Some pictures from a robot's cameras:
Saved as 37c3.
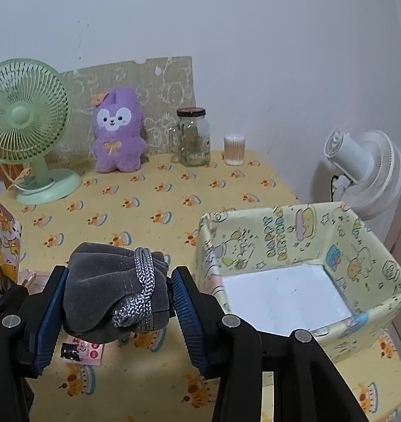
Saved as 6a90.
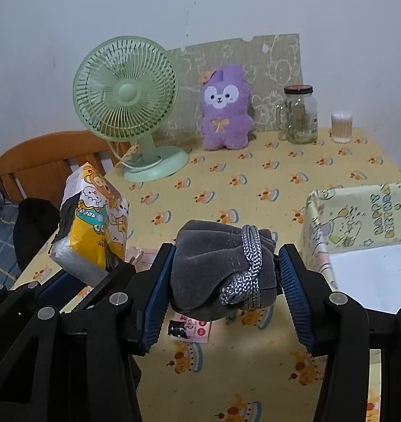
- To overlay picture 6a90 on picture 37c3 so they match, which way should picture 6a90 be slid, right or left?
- left
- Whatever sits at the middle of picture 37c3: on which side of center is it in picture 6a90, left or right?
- right
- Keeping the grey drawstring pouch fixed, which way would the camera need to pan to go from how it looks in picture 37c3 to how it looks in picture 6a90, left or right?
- left
